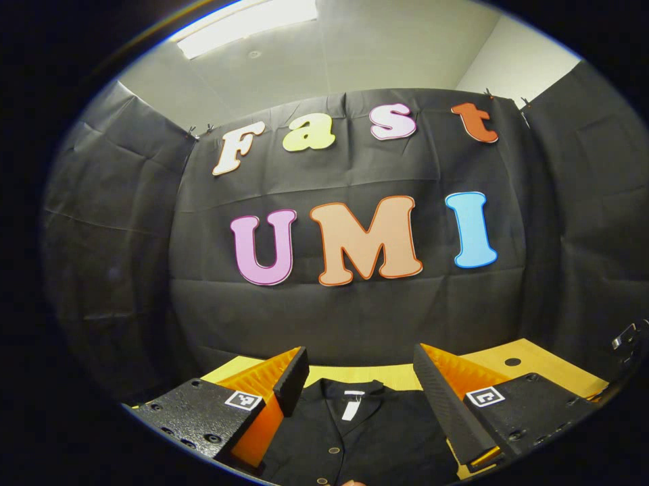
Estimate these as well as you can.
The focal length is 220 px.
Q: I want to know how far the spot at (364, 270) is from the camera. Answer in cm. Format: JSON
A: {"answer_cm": 64.3}
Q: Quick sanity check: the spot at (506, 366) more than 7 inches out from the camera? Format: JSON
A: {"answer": true}
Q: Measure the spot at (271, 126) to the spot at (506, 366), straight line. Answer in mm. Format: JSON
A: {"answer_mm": 1372}
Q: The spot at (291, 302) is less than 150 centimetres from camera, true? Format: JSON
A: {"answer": true}
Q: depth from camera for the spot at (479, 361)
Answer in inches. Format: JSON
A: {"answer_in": 16.8}
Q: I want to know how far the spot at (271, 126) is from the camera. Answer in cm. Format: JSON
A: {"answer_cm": 84.4}
